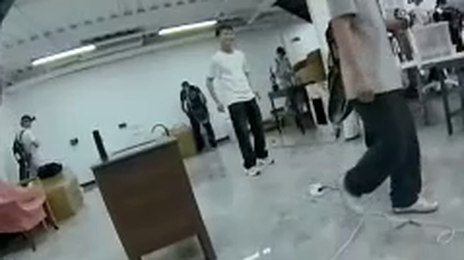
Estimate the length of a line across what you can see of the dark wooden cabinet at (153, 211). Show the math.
Real size ≈ 46.4 cm
Edge pixels: (115, 227), (194, 195)
Apparent size = √((194 − 115)² + (227 − 195)²) = 85 px
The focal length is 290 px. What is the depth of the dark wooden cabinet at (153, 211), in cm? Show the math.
Distance from the camera = focal length × real size / apparent size = 290 × 46.4 / 85 = 158.3 cm
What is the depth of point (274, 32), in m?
5.891
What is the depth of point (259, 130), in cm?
354.7
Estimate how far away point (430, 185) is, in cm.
180.0
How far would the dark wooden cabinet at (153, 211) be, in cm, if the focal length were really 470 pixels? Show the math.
Distance from the camera = focal length × real size / apparent size = 470 × 46.4 / 85 = 256.6 cm
